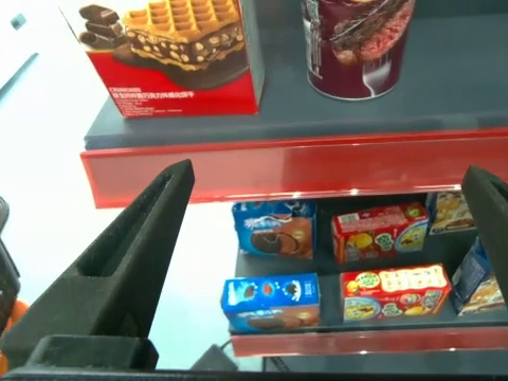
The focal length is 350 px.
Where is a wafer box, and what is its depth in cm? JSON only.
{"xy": [174, 53], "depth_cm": 20.3}
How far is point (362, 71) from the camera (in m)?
0.22
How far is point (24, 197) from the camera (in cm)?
148.7
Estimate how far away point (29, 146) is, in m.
1.68
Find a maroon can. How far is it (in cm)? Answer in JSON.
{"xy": [359, 49], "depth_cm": 21.2}
